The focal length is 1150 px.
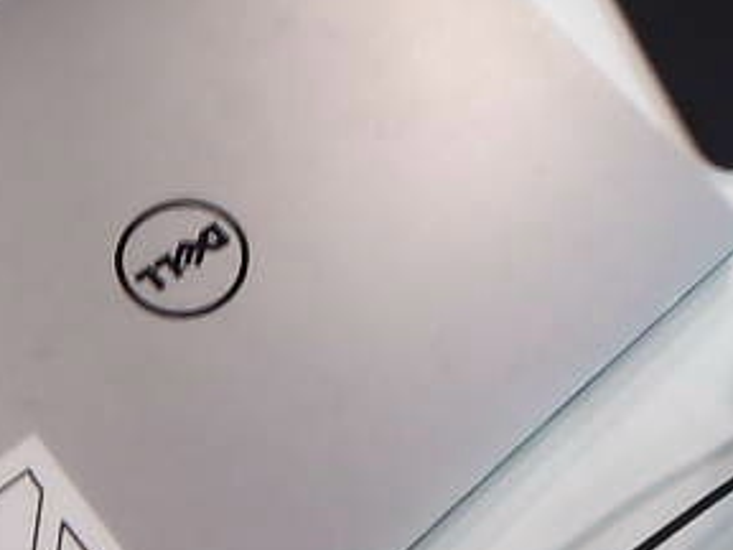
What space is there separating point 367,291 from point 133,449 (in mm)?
84

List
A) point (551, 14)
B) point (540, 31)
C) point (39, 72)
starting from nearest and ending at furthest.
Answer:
point (39, 72) → point (540, 31) → point (551, 14)

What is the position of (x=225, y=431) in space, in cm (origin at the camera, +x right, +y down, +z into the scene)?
(-4.1, 4.6, 35.4)

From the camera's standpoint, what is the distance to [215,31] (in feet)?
1.326

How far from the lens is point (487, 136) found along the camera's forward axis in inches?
15.80

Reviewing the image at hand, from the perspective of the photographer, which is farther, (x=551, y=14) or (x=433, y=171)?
(x=551, y=14)

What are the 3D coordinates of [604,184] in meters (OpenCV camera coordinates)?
(0.083, -0.031, 0.399)

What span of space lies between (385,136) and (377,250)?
0.043 m

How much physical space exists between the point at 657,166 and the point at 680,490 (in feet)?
0.366

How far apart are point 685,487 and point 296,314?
5.52 inches

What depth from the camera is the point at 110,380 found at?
35.6 centimetres

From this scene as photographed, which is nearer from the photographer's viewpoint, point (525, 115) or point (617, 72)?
point (525, 115)

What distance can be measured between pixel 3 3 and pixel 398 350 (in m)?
0.177

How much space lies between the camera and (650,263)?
0.390 m

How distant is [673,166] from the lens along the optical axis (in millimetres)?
404

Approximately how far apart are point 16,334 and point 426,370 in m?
0.122

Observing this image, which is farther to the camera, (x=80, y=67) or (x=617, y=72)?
(x=617, y=72)

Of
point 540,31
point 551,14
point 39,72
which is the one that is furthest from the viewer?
point 551,14

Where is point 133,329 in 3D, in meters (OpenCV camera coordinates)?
(-0.070, 0.016, 0.363)

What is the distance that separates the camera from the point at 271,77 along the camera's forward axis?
1.311 ft

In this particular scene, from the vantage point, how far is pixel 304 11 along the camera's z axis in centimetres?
41.2

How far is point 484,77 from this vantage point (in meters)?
0.410

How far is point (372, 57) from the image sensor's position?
0.407m
